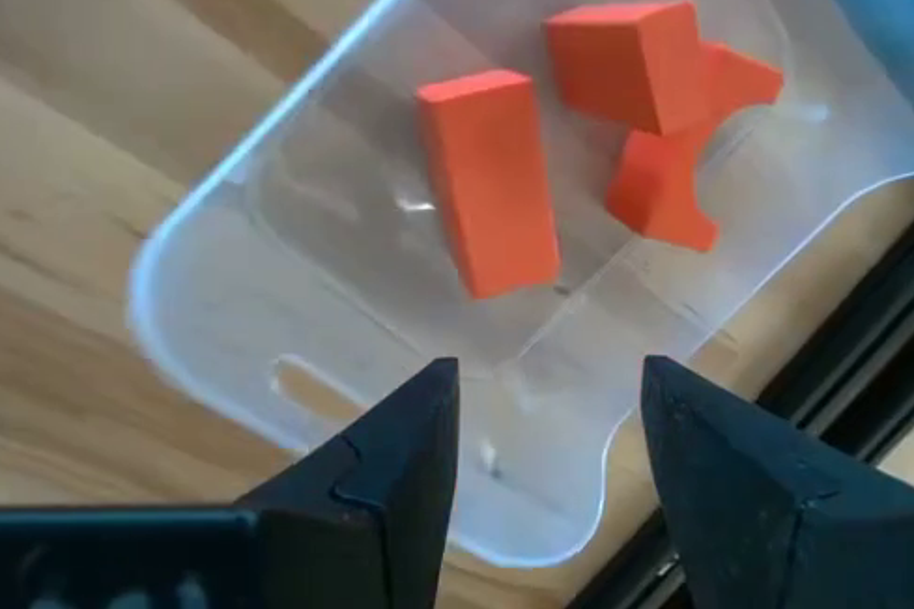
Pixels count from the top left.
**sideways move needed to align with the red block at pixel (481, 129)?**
That's 0.6 inches to the left.

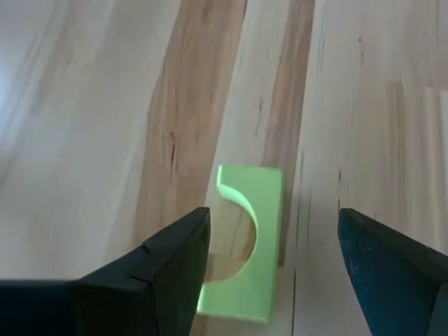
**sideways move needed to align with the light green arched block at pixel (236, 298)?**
That's 0.6 inches to the left.

